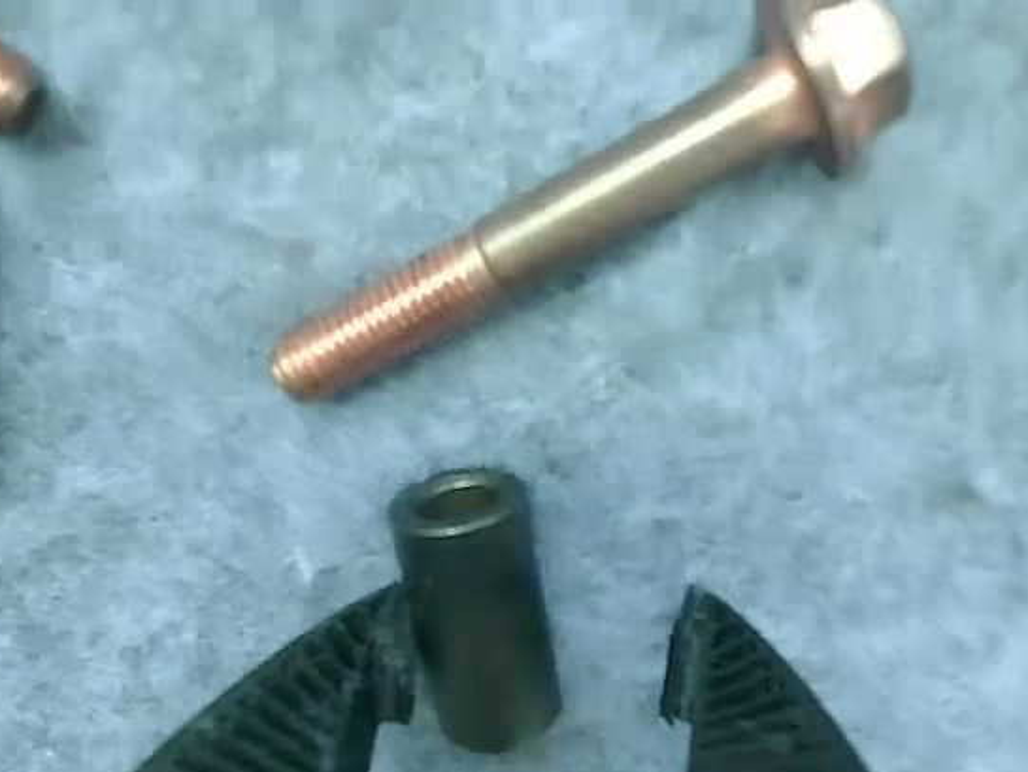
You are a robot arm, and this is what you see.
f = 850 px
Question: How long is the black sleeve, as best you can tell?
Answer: 1.5 in

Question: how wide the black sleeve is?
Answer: 0.7 in

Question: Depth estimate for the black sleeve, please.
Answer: 4.1 in

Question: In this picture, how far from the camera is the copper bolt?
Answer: 3.6 in

